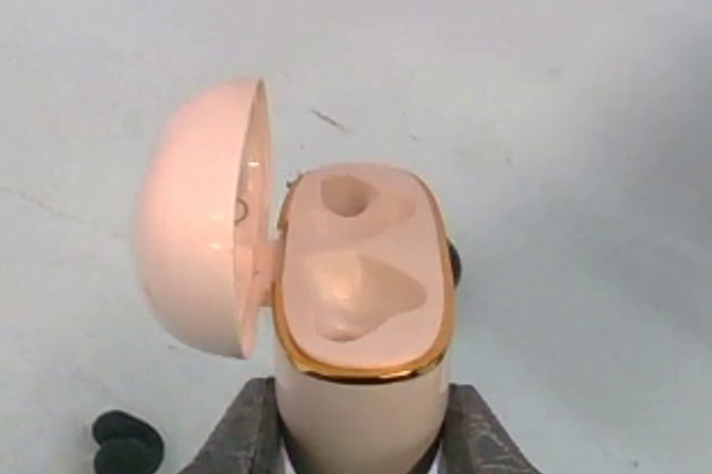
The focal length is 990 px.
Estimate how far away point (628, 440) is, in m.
0.34
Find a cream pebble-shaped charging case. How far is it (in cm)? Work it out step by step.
Location: (351, 280)
Endpoints: (172, 121), (441, 417)
Span in the image = √((441 - 172)² + (417 - 121)²) = 400 px
True span ≈ 5.1 cm
Depth = focal length · true span / span in the image = 990 · 5.1 / 400 = 12.6 cm
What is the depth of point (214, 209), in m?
0.12
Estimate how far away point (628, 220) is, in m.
0.43
